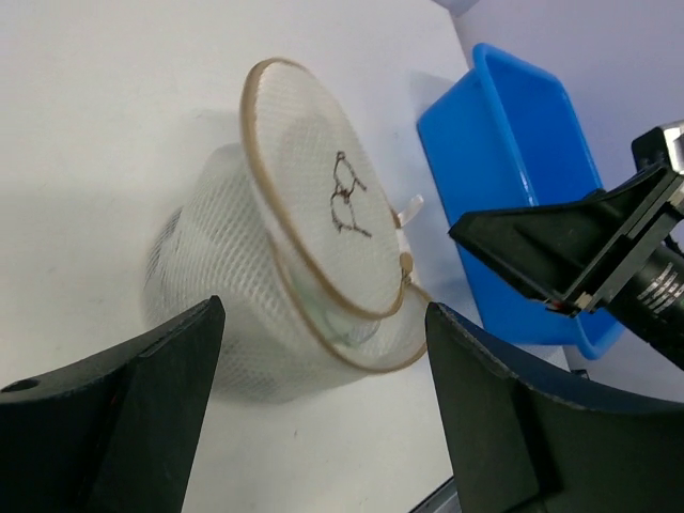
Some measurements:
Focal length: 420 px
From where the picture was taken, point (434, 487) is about 0.42 m away.
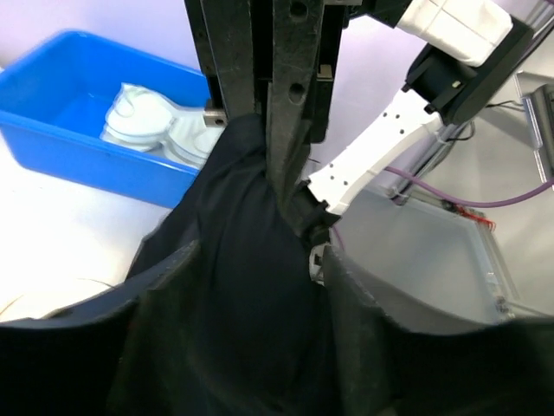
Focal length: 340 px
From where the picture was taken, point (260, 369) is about 0.15 m away.
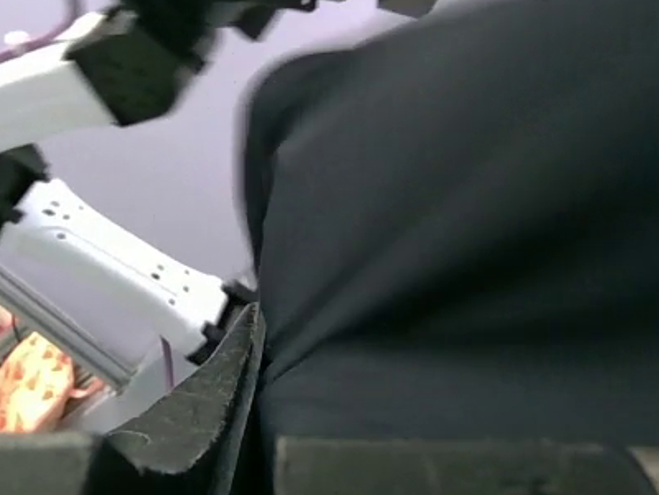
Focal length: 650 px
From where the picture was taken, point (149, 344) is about 0.93 m away.
